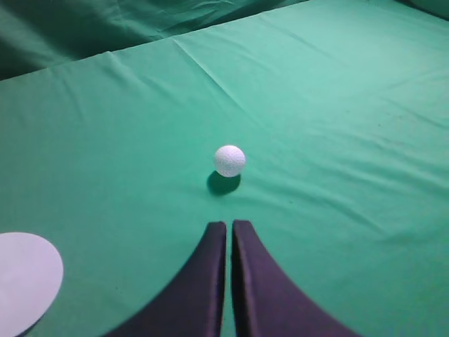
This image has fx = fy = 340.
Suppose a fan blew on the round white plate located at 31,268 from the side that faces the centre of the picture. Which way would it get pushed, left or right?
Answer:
Left.
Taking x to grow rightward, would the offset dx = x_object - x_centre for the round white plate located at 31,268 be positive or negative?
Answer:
Negative.
